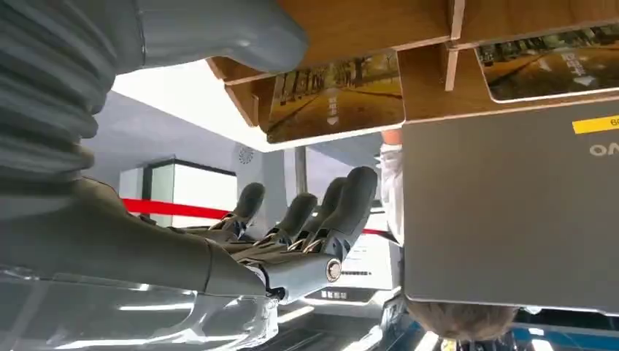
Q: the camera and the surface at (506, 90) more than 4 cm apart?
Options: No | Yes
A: Yes
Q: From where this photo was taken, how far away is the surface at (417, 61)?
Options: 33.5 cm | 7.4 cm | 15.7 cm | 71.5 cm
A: 15.7 cm
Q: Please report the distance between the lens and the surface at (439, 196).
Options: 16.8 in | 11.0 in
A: 11.0 in
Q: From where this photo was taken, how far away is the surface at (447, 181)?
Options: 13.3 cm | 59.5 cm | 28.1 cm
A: 28.1 cm
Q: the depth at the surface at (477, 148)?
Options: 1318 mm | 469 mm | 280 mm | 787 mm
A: 280 mm
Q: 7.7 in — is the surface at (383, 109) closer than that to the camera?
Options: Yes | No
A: Yes
